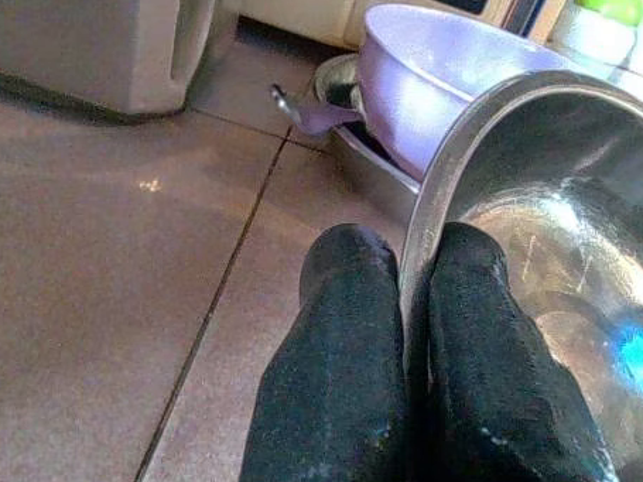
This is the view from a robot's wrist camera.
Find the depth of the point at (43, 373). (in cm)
15.3 centimetres.
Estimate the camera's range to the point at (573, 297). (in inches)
6.5 inches.
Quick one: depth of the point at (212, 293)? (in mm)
192 millimetres.
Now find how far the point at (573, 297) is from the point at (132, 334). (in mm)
130 millimetres.
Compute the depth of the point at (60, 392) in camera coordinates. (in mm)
151 millimetres.
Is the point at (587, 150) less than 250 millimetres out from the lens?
Yes.
